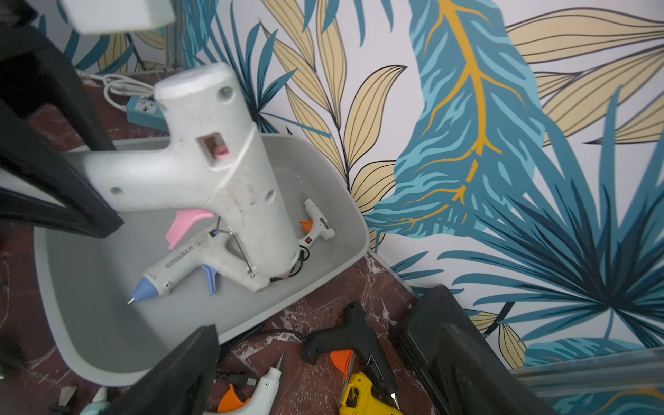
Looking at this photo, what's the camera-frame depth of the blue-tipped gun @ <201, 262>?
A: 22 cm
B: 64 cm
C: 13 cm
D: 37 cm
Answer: D
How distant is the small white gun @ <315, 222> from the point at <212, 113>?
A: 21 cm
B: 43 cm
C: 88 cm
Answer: B
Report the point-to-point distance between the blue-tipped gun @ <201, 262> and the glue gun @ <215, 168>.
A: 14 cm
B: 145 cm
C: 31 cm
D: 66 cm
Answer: C
